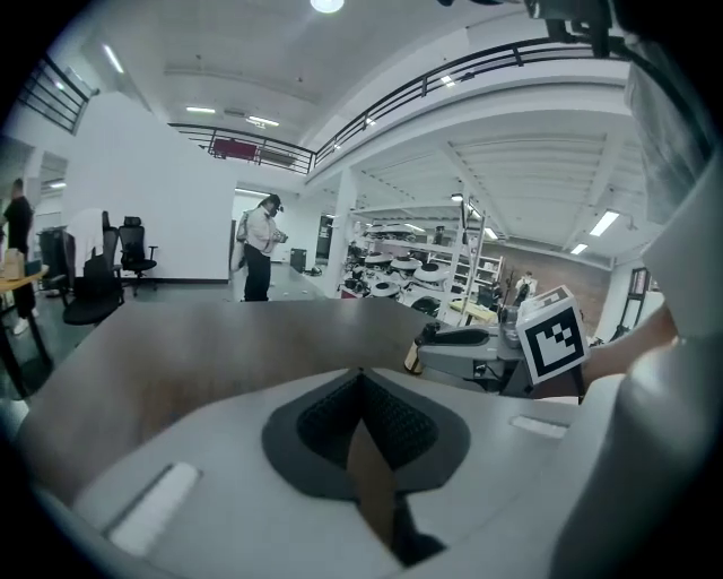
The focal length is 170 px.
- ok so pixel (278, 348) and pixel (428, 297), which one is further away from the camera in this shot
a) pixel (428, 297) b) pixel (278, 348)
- a) pixel (428, 297)
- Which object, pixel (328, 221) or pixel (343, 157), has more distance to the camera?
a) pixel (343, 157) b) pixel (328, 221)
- b) pixel (328, 221)
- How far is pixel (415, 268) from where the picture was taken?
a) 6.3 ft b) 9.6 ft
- a) 6.3 ft
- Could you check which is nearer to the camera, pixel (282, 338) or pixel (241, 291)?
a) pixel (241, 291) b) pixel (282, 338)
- b) pixel (282, 338)
